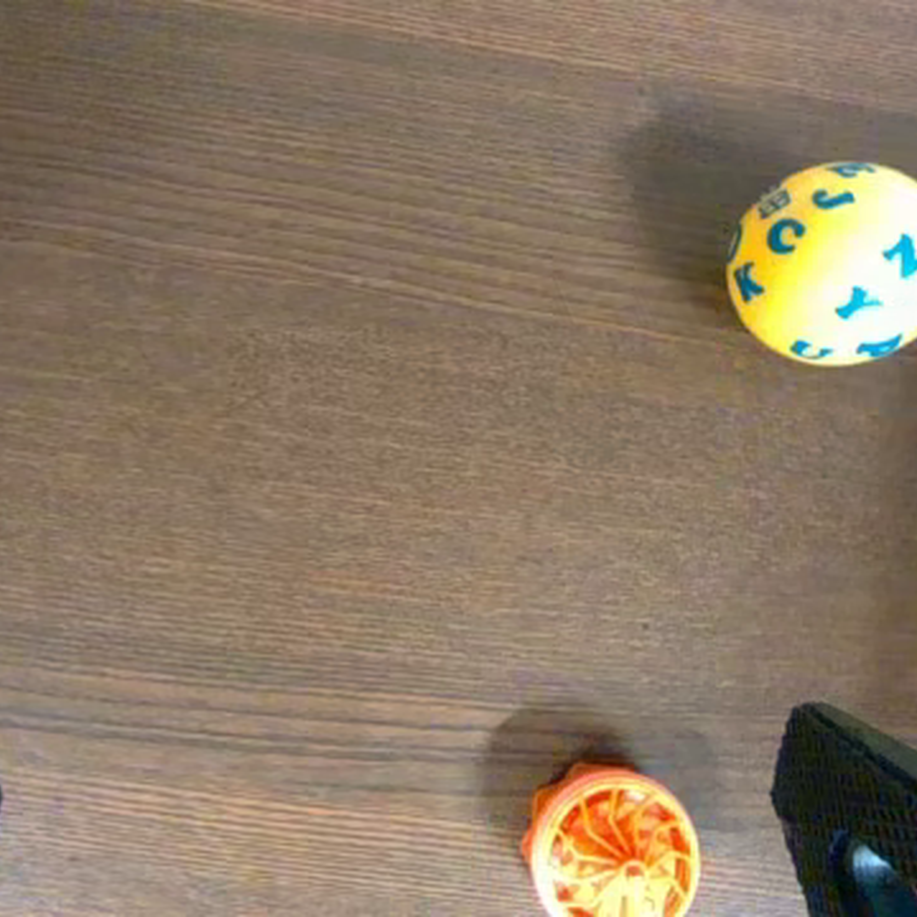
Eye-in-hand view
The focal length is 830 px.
A box must be placed so both the yellow ball and the orange toy are to its left in the image. Which one should it sit just beside, the yellow ball or the orange toy? The yellow ball
Is pulling the yellow ball to the left in the photo a way to move it away from the orange toy? No
If you crop this photo a little at a time from the top edge, which of the orange toy or the yellow ball gets cut off first? The yellow ball
